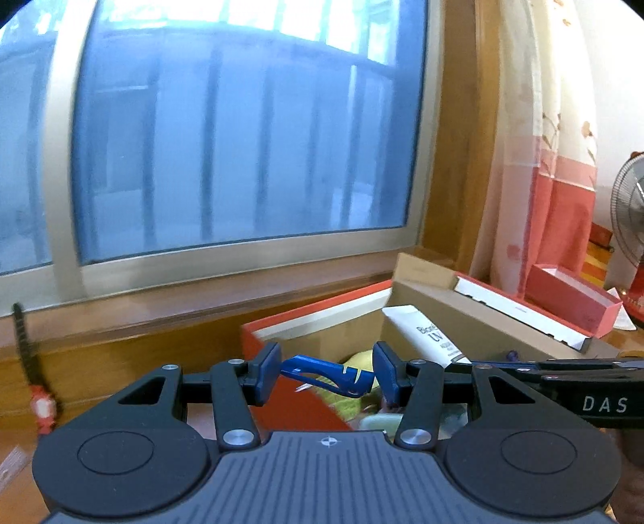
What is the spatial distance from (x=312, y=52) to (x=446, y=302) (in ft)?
1.526

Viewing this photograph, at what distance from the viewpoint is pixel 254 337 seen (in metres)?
0.282

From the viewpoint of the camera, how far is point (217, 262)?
0.447 meters

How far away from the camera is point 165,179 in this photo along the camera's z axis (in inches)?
14.63

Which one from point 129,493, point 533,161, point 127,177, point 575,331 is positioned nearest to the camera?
point 129,493

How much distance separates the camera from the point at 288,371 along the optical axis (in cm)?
14.2

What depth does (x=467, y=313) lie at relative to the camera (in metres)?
0.363

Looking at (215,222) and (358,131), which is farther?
(358,131)

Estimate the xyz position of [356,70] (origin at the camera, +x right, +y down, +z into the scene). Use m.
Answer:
(0.051, -0.392, 0.478)

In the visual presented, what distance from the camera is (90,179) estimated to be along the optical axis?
30.0cm

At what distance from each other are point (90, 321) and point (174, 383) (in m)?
0.332

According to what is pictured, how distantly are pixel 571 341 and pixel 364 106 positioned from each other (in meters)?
0.600

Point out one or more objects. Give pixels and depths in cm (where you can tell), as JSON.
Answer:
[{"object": "watch", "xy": [40, 403]}, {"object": "curtain", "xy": [556, 161], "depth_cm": 61.5}, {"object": "blue clip", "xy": [326, 373], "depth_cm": 13.9}, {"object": "red box", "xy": [298, 403], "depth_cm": 23.7}, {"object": "fan", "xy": [630, 214]}, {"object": "small pink box", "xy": [572, 300], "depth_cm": 60.2}]

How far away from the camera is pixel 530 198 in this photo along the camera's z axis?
1.797 feet

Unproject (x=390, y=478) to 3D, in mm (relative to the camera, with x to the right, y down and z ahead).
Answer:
(11, 37, 46)

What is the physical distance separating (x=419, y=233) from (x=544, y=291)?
16.16 inches

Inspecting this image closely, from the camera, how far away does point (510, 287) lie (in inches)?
25.43

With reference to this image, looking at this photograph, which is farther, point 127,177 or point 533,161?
point 533,161
